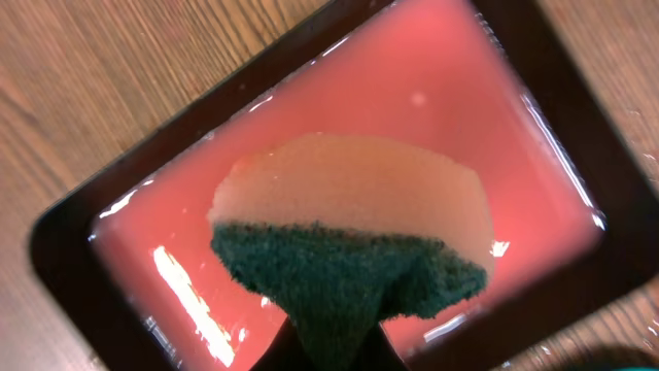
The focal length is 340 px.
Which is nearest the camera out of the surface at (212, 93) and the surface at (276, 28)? surface at (212, 93)
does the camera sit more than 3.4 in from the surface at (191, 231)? yes
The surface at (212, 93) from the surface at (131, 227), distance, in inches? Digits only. 4.0
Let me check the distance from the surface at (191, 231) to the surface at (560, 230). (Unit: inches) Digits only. 8.3
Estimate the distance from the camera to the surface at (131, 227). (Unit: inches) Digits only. 7.8
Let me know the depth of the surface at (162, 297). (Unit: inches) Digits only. 8.0
